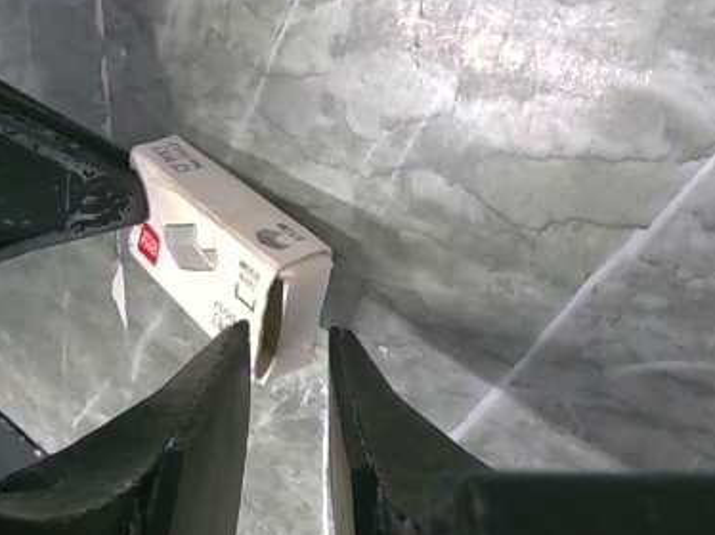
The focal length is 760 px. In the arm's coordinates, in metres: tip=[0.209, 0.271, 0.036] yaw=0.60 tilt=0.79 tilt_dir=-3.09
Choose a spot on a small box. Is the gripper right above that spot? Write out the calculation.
Small box: pixel (226, 253)
Where the gripper would land: (334, 313)
Error right in the image ≈ -0.020 m
Error up in the image ≈ 0.012 m
Image right, in the arm's axes = (cos(yaw), sin(yaw)) = (cos(0.60), sin(0.60)) = (0.825, 0.565)
Image up, in the arm's axes = (-sin(yaw), cos(yaw)) = (-0.565, 0.825)
Move = error right × image right + error up × image up = -0.020 × (0.825, 0.565) + 0.012 × (-0.565, 0.825) = (-0.023, -0.001) m
New position = tip + move = (0.209, 0.271) + (-0.023, -0.001) = (0.186, 0.270) m
Length of the move = √((-0.023)² + (-0.001)²) = 0.023 m
Lined up (within 0.02 m)? 0.023 ≥ 0.02, so no
